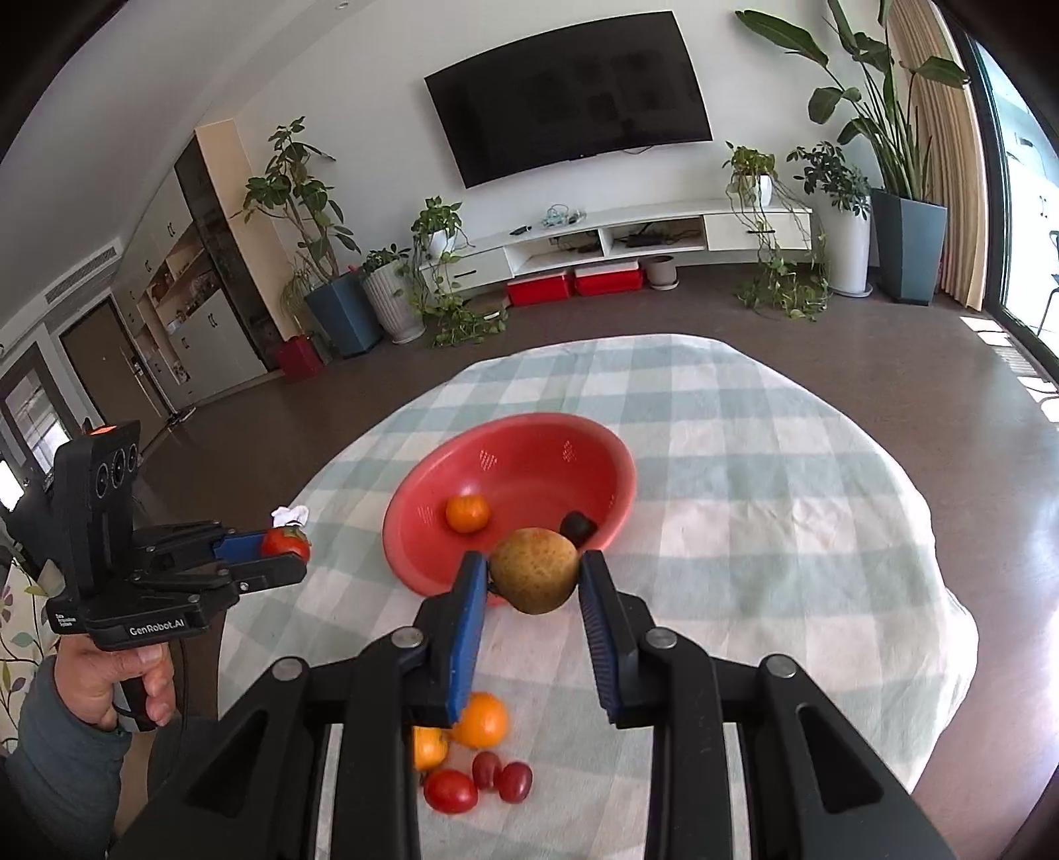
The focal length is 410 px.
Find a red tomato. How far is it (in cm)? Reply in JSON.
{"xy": [288, 538], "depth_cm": 20.8}
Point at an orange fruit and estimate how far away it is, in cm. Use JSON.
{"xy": [483, 721], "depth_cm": 19.8}
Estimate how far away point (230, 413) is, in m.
2.812
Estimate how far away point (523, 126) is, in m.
1.562
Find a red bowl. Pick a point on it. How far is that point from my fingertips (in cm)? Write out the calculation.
Where the fingertips would meet: pixel (534, 571), depth ≈ 12.9 cm
Red bowl: pixel (538, 467), depth ≈ 37.2 cm
Forward = object depth - fingertip depth = 37.2 - 12.9 = 24.3 cm
Right of the fingertips ≈ 0.6 cm
Down from the fingertips ≈ -3.0 cm
Straight-line distance = √(forward² + right² + down²) = √(24.3² + 0.6² + (-3.0)²) = 24.5 cm
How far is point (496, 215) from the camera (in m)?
1.996
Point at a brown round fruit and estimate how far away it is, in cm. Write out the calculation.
Position in the image: (535, 562)
Edge pixels: (503, 540), (568, 597)
Size in pixels = √((568 - 503)² + (597 - 540)²) = 86 px
Physical size ≈ 2.6 cm
Depth = focal length × physical size / size in pixels = 410 × 2.6 / 86 = 12.4 cm
